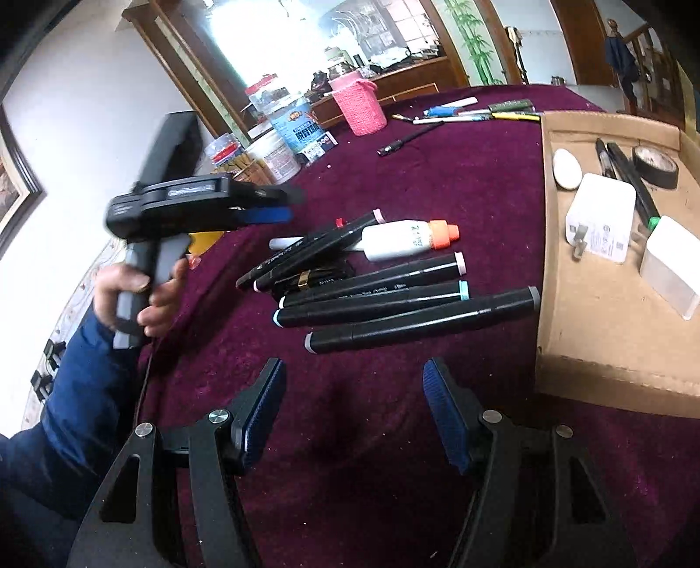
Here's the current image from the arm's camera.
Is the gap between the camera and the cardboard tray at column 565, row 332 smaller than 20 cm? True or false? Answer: True.
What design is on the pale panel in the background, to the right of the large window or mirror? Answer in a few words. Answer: Green bamboo stalks and leaves
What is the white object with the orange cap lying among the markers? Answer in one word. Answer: Bottle
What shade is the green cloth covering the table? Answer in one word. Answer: Purple
